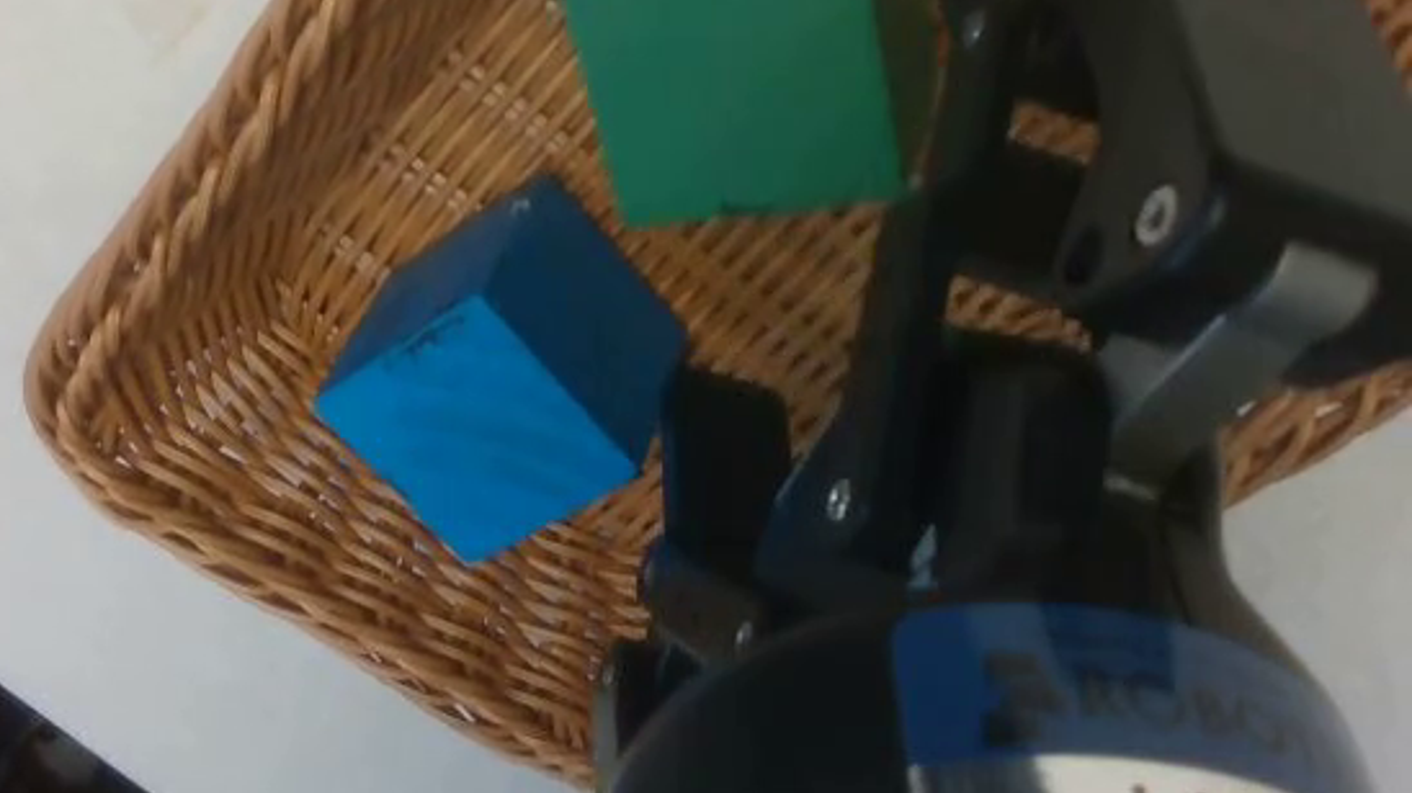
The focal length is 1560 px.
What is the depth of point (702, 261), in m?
0.333
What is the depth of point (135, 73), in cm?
35.8
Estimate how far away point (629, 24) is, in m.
0.248
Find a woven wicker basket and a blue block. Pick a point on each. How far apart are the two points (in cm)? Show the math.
Woven wicker basket: pixel (400, 86), depth: about 31.8 cm
Blue block: pixel (498, 379), depth: about 29.7 cm
Difference across the image: about 6.3 cm
Depth difference = 31.8 - 29.7 = 2.1 cm
Total distance = sqrt(difference across the image^2 + depth difference^2) = sqrt(6.3^2 + 2.1^2) = 6.6 cm
